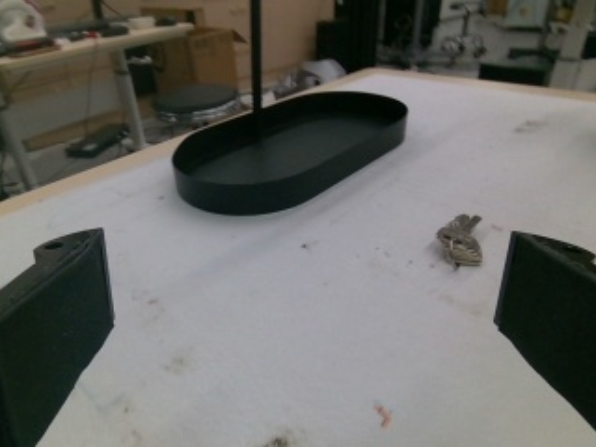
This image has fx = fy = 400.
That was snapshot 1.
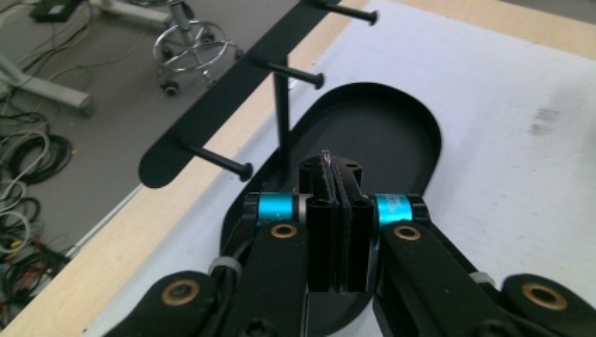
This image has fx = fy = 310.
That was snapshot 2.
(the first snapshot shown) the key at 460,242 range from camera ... 11.3 inches.
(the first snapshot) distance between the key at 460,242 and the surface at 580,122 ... 15.1 inches.
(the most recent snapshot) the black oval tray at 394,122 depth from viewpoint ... 14.6 inches.
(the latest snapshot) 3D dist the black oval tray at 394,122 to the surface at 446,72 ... 5.3 inches.
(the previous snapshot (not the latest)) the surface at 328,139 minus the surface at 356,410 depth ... 12.2 inches.
